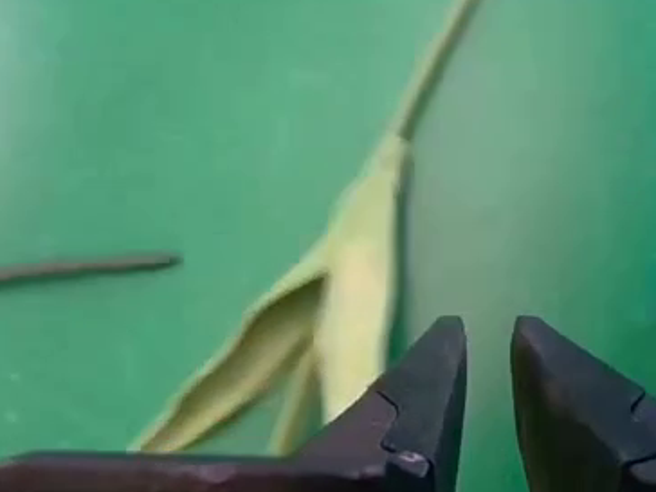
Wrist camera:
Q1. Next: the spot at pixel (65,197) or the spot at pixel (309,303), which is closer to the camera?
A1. the spot at pixel (309,303)

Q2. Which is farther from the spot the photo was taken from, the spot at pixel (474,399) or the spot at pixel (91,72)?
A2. the spot at pixel (91,72)

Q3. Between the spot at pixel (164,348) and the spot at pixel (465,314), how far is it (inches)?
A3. 3.6 inches

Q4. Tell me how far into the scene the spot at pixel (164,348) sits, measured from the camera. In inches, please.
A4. 7.3 inches

